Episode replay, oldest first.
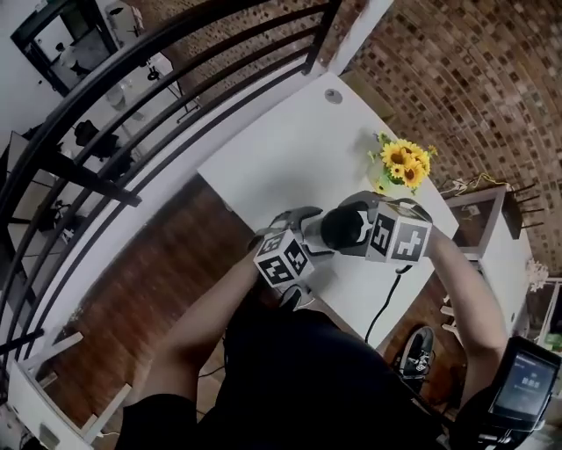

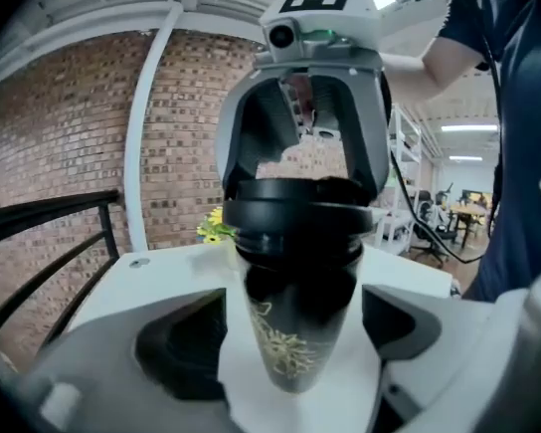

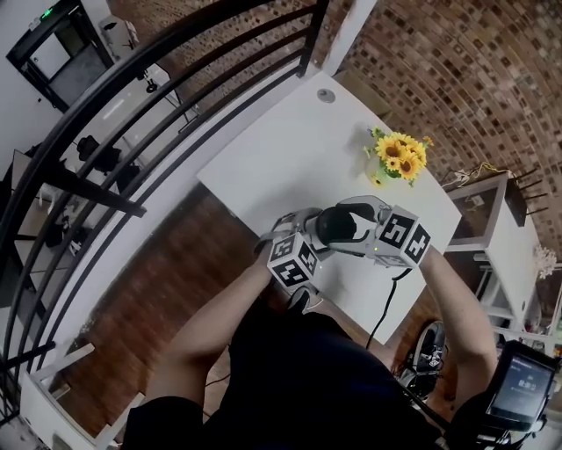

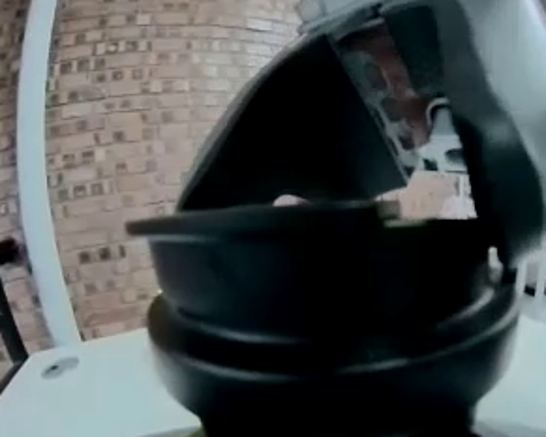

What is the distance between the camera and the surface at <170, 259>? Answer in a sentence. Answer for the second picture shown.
Measured from the camera, the surface at <170, 259> is 39.5 centimeters away.
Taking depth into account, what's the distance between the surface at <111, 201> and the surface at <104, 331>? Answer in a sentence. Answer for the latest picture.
A straight line from the surface at <111, 201> to the surface at <104, 331> would be 49.6 centimeters long.
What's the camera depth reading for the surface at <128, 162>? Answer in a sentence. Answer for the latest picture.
The distance between the camera and the surface at <128, 162> comes out to 104.6 centimeters.
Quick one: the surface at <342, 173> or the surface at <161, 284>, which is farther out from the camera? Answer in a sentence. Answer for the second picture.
Between the surface at <161, 284> and the surface at <342, 173>, the more distant from the lens is the surface at <342, 173>.
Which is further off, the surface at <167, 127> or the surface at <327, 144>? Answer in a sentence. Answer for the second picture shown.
Depth comparison of the surface at <167, 127> and the surface at <327, 144>: the farther is the surface at <327, 144>.
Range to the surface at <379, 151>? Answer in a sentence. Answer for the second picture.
The z-distance from the camera to the surface at <379, 151> is 6.9 centimeters.
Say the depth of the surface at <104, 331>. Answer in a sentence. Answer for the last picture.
Relative to the camera, the surface at <104, 331> sits at a depth of 100.4 centimeters.
